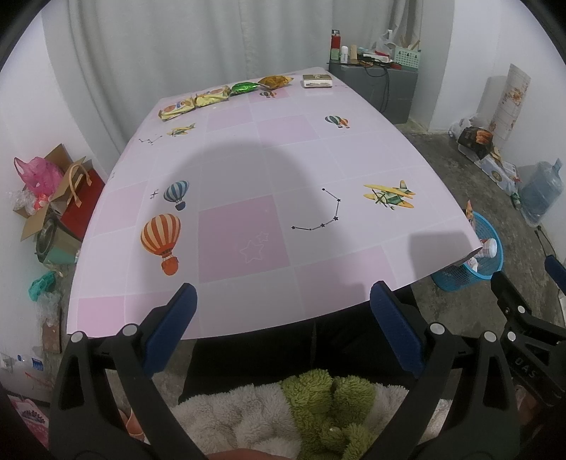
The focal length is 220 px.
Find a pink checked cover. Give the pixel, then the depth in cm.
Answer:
(248, 184), 26.6 cm

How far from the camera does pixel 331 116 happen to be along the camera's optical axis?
36.1cm

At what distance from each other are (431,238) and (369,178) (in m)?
0.107

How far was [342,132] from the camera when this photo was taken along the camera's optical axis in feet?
1.067

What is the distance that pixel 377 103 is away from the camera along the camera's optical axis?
3.324 ft

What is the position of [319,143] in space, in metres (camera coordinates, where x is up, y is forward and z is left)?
(0.121, 0.307, -0.052)

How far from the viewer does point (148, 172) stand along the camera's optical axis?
1.009 feet

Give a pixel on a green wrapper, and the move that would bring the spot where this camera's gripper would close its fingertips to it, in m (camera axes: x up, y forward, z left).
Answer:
(244,87), offset (0.373, 0.325, 0.099)

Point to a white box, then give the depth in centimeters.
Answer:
(317, 80), 44.5 centimeters

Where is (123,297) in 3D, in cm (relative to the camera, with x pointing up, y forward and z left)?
(-8.1, 18.3, 18.0)

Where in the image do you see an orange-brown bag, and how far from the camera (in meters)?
[275, 81], 0.444 meters

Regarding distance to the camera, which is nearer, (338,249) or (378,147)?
(338,249)

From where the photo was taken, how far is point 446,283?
556 mm

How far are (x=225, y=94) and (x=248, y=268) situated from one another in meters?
0.442

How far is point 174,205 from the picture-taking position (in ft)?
0.841

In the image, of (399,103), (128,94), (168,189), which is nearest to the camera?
(168,189)

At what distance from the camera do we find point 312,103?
0.399 meters

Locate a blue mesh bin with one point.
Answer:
[474, 258]

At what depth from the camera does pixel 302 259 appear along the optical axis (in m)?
0.202

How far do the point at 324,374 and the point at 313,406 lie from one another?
3.6 centimetres

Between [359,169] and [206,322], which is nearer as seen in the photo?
[206,322]

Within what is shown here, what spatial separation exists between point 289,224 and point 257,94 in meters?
0.392
